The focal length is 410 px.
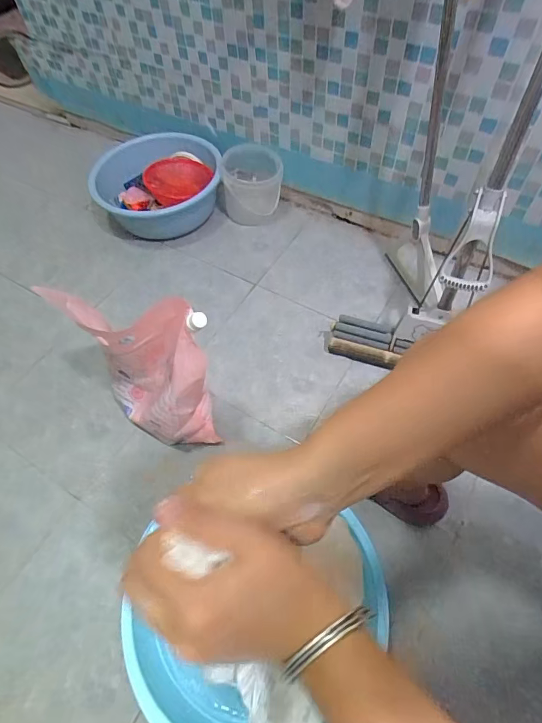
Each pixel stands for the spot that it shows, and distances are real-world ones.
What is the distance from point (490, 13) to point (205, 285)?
75.2 cm

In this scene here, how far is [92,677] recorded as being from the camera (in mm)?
609

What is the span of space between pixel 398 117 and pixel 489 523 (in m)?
0.81

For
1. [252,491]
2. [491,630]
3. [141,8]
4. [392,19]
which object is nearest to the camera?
[252,491]

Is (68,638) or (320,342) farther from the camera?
(320,342)

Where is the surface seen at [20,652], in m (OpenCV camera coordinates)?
(-0.381, 0.444, 0.626)

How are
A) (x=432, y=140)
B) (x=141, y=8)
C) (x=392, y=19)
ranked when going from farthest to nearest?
(x=141, y=8)
(x=432, y=140)
(x=392, y=19)

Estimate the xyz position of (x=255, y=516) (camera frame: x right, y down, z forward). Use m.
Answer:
(-0.009, 0.087, 0.231)

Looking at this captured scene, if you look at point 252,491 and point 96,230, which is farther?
point 96,230

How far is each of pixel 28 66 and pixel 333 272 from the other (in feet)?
4.39

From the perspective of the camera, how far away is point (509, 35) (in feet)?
2.25

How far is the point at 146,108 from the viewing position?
1265mm

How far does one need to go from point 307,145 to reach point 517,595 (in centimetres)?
103.4

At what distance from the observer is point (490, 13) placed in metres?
0.66

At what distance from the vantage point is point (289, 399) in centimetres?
85.2

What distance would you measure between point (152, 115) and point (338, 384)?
103.6cm

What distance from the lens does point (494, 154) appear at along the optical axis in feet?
2.66

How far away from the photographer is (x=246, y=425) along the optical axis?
32.13 inches

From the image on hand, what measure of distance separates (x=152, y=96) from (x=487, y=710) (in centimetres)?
157.6

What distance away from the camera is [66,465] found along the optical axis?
0.80 metres

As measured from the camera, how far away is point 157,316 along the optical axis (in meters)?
0.59

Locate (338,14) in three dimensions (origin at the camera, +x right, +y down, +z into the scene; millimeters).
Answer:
(123, -634, 749)

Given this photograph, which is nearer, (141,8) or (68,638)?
(68,638)
